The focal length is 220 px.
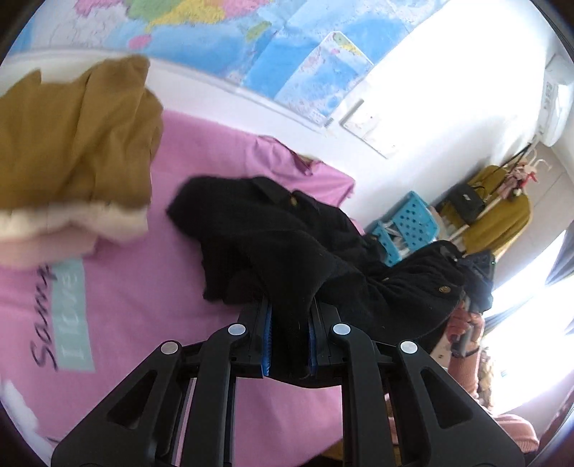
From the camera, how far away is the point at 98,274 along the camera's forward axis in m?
0.179

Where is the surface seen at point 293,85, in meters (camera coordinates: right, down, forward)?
(0.013, -0.275, 0.350)

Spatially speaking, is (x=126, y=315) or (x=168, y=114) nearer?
(x=126, y=315)

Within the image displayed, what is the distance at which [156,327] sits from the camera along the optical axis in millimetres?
195

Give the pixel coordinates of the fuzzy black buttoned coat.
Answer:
[287, 244]

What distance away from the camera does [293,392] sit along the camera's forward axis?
0.235 meters

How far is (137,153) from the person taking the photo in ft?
0.601

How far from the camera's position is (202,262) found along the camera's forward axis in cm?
27.5

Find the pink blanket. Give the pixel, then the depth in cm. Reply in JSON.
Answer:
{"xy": [144, 305], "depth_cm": 20.0}

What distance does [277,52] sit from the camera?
0.934 ft

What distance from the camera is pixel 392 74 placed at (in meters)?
0.358

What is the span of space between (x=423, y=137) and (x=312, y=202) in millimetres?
477

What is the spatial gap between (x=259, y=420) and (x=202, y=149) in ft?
1.472

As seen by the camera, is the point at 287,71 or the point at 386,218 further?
the point at 386,218

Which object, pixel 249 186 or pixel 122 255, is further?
pixel 249 186

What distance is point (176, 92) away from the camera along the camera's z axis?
0.290 meters

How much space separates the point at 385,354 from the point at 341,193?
2.040ft

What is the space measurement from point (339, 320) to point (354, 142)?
1.774 ft

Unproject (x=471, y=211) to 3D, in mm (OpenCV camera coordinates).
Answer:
(954, -104, 842)
